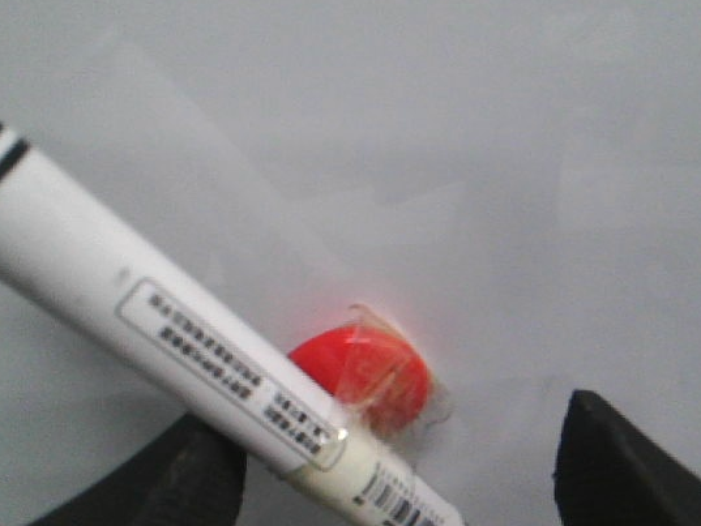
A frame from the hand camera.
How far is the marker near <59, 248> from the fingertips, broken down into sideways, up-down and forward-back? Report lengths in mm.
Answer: left 40 mm; up 46 mm; back 27 mm
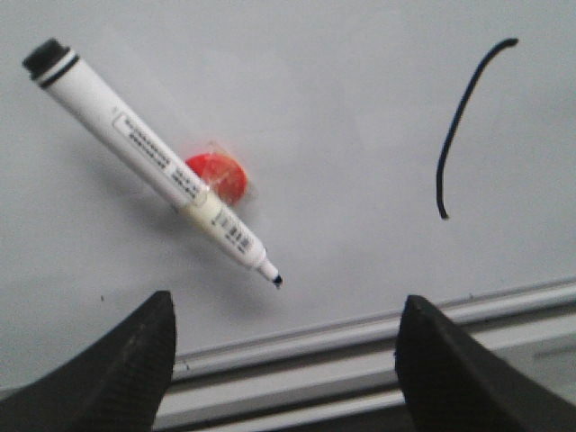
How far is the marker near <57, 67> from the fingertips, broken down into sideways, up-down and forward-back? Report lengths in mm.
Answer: left 67 mm; up 61 mm; forward 40 mm
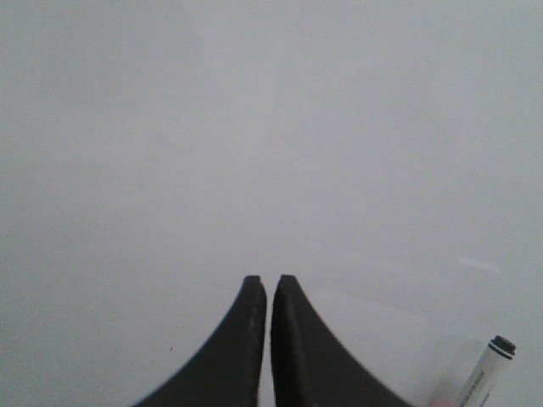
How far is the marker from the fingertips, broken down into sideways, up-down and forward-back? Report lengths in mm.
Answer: right 143 mm; down 118 mm; forward 110 mm
